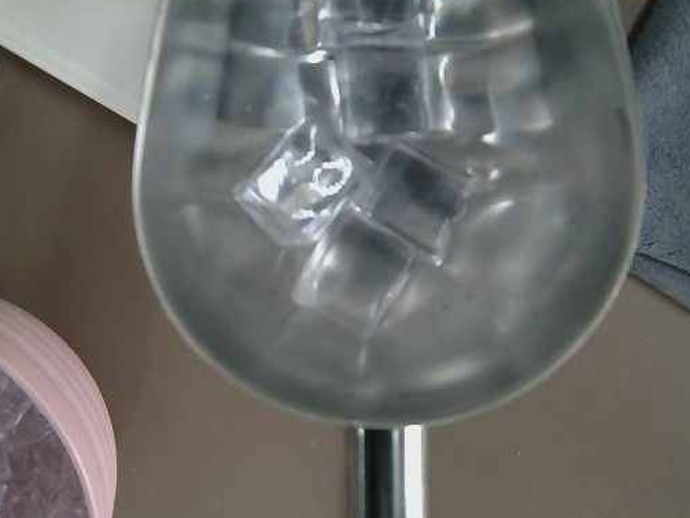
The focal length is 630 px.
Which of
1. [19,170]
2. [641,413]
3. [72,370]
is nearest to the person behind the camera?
[72,370]

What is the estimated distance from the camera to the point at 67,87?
30.3 centimetres

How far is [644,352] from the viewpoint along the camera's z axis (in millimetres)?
328

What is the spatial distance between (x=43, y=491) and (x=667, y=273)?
13.04 inches

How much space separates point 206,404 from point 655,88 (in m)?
0.269

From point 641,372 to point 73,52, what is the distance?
1.057ft

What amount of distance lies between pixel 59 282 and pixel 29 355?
0.075 m

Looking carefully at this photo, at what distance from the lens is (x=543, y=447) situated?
1.128ft

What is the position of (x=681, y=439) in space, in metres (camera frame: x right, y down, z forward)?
(0.177, 0.095, 0.339)

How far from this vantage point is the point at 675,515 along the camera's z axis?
0.352m

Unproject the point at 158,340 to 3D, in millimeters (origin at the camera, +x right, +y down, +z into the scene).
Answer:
(-100, 44, 337)

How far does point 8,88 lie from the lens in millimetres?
304

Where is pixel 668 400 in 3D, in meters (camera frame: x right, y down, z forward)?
(0.168, 0.074, 0.334)

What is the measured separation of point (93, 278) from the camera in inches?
12.95

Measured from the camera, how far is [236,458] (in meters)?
0.354

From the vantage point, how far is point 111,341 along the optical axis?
338 millimetres

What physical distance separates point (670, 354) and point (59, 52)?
33.5 cm

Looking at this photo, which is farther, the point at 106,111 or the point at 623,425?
the point at 623,425

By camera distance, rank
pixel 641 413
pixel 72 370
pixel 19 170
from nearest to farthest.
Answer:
1. pixel 72 370
2. pixel 19 170
3. pixel 641 413

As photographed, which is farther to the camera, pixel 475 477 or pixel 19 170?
pixel 475 477

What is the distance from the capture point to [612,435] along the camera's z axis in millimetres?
340

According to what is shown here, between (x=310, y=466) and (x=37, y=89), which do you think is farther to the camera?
(x=310, y=466)

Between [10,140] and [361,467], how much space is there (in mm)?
275
